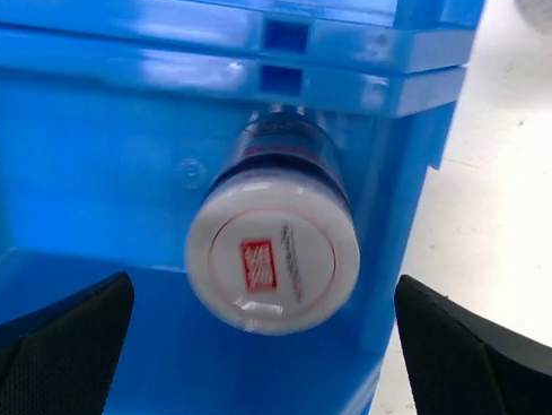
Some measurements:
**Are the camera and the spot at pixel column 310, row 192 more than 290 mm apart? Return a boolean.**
False

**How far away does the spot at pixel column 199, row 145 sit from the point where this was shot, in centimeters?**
About 23.7 cm.

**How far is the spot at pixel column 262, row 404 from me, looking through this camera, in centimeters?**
About 18.6 cm.

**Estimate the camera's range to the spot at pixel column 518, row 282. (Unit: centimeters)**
About 26.2 cm.

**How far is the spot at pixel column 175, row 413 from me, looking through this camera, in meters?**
About 0.178 m.

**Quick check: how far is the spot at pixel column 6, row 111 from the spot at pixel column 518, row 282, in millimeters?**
About 306 mm.

